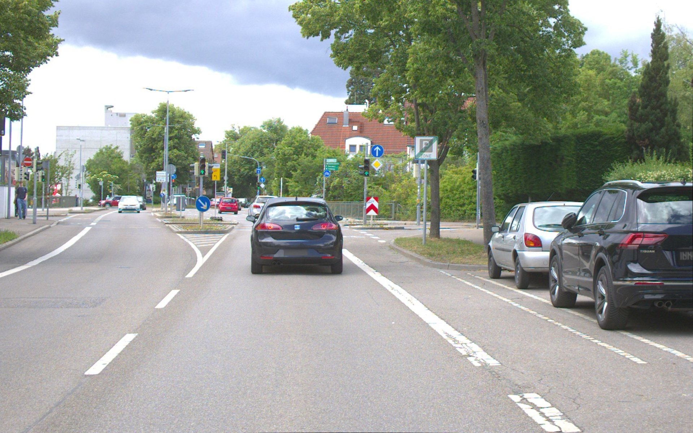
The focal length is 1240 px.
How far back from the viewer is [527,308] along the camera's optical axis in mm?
16684

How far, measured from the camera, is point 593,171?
104ft

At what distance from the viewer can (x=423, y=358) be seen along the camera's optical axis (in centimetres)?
1183

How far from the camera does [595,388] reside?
9.86m

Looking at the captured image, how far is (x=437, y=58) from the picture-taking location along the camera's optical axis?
25.3m

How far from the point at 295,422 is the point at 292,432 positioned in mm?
405

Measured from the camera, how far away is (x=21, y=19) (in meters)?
26.6

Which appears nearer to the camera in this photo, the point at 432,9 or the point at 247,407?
the point at 247,407

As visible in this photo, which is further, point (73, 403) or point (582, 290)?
point (582, 290)

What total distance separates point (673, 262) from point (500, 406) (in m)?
4.61

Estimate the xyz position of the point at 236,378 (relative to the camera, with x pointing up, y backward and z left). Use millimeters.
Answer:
(-1387, -10376, 899)

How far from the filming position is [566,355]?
1181 centimetres

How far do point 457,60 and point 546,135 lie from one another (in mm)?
7810

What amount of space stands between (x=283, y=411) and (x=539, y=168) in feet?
92.5

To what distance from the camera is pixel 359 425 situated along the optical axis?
824 centimetres

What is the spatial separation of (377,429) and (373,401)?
1088mm

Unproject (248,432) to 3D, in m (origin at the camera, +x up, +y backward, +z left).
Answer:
(-1.45, -8.19, 0.63)

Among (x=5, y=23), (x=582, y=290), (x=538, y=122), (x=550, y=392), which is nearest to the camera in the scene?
(x=550, y=392)

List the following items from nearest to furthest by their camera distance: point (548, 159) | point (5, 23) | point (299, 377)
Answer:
point (299, 377) < point (5, 23) < point (548, 159)

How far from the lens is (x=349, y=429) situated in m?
8.11

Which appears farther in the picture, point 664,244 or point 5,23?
point 5,23

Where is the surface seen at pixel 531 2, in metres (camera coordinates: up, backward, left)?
(4.44, -26.32, -3.99)

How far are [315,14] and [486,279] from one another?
1347 centimetres
